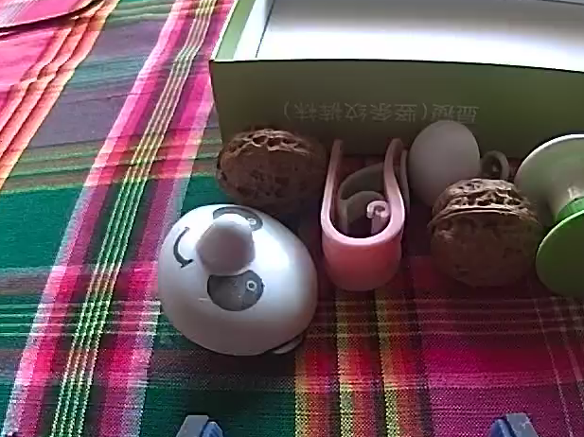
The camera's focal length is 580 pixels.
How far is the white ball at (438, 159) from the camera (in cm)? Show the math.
True size ≈ 2.2 cm
Endpoints: (409, 179), (473, 137)
Apparent size = √((473 - 409)² + (179 - 137)²) = 77 px
Depth = focal length × true size / apparent size = 580 × 2.2 / 77 = 16.6 cm
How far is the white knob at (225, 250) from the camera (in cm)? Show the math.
True size ≈ 1.4 cm
Endpoints: (225, 215), (225, 274)
Apparent size = 274 - 215 = 59 px
Depth = focal length × true size / apparent size = 580 × 1.4 / 59 = 13.8 cm
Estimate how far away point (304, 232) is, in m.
0.166
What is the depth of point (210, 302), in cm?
12.8
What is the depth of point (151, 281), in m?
0.156
